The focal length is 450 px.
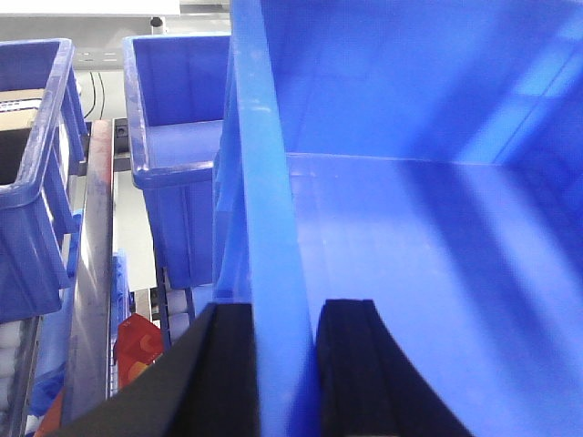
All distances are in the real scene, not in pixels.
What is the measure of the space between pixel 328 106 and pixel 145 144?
0.718 feet

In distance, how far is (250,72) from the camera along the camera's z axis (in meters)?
0.197

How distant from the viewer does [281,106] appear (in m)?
0.334

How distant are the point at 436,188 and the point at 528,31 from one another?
133 mm

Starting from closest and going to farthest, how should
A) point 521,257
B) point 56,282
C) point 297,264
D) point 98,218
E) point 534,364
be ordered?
point 297,264, point 534,364, point 521,257, point 56,282, point 98,218

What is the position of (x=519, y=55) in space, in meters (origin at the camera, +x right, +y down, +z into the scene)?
(0.170, -0.103, 0.324)

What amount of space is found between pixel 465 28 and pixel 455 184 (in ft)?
0.448

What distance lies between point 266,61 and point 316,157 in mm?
183

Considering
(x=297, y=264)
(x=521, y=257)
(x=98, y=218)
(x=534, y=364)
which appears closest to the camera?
(x=297, y=264)

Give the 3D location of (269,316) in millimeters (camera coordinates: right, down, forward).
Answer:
(-3, 28, 107)

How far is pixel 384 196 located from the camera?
36.6cm

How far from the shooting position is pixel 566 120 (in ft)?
1.230

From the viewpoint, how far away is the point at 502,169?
41.4cm

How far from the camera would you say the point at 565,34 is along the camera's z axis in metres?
0.311

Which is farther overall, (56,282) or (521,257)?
(56,282)

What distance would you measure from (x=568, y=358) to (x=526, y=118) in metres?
0.191

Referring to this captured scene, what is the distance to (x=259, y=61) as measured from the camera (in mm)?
204

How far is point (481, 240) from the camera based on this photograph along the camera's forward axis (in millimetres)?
357

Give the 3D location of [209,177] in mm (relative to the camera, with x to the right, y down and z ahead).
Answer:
(-69, -21, 434)

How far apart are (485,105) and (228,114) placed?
0.226 metres

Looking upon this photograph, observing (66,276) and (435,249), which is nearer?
(435,249)

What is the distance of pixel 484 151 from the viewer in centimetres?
40.2

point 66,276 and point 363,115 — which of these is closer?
point 363,115
